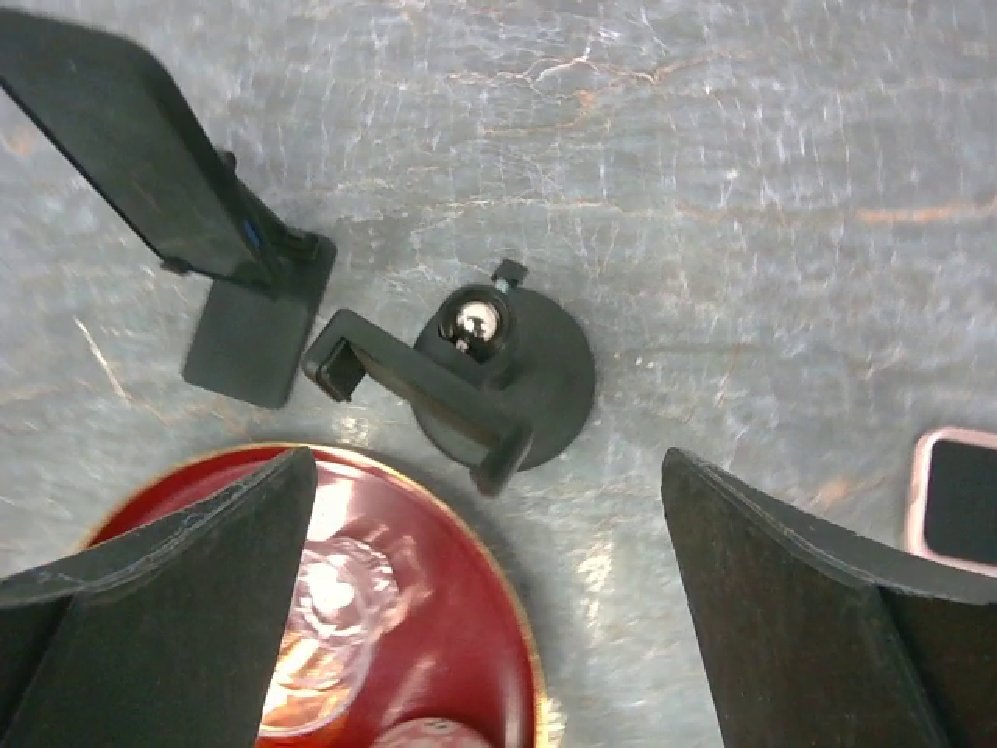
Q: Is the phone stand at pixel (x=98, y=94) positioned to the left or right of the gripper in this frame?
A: left
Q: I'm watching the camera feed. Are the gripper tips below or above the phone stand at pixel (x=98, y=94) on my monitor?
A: below
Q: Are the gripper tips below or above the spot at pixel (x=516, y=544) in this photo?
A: above
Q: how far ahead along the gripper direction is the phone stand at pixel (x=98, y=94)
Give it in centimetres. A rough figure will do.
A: ~13 centimeters
